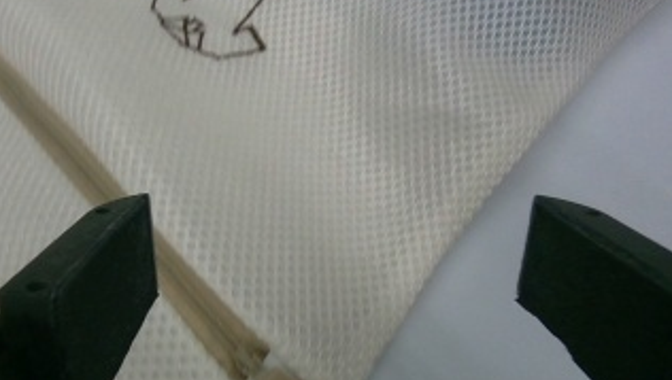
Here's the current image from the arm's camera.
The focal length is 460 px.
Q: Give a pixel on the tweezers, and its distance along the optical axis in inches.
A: Not found
Q: Now find how far the spot at pixel 451,211 is from the spot at pixel 118,124. (Unit: inches)
A: 5.2
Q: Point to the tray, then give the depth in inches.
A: Not in view
Q: Can the camera see the zipper right now?
A: Yes
Q: The spot at pixel 183,200 to the spot at pixel 622,149, how far? (Unit: inches)
A: 7.4
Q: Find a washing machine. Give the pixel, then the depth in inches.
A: Not visible
